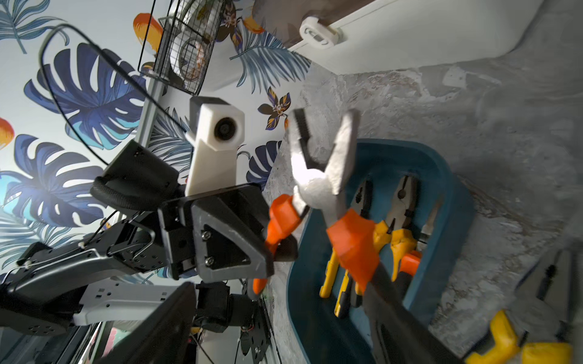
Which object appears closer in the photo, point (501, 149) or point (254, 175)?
point (501, 149)

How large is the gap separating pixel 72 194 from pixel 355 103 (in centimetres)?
74.6

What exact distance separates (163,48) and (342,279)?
57.0 centimetres

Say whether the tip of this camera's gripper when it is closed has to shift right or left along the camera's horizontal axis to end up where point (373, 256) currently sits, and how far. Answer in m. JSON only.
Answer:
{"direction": "right", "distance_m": 0.041}

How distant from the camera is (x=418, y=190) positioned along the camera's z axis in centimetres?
23.2

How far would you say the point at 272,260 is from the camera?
0.434ft

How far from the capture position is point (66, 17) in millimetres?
458

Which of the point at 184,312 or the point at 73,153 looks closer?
the point at 184,312

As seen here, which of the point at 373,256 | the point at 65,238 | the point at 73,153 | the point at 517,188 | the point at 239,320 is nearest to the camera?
the point at 373,256

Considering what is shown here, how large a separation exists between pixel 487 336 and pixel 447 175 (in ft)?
0.370

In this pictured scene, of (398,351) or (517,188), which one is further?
(517,188)

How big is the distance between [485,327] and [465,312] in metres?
0.014

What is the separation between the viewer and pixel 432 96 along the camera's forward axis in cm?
25.2

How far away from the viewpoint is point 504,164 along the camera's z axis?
0.177m

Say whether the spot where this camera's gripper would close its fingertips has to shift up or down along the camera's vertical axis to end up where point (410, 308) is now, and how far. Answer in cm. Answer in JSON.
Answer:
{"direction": "down", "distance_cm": 4.2}

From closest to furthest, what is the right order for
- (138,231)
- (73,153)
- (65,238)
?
(138,231)
(73,153)
(65,238)

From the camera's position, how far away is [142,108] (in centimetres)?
54.9

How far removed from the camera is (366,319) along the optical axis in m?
0.249

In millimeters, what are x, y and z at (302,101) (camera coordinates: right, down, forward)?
(61, -223, 630)

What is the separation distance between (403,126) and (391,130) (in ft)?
0.059

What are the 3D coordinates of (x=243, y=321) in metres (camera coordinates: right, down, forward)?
(-0.091, 0.311, 0.476)

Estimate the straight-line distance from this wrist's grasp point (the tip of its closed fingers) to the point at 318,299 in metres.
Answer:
0.250

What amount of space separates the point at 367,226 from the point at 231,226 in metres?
0.093

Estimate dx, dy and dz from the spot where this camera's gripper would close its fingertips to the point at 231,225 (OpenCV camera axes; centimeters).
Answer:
(-3.7, -1.9, 5.2)

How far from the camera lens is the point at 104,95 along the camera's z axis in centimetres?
51.6

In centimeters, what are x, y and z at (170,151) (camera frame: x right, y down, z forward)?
(-35.3, -8.0, 64.4)

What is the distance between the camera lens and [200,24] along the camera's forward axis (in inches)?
18.38
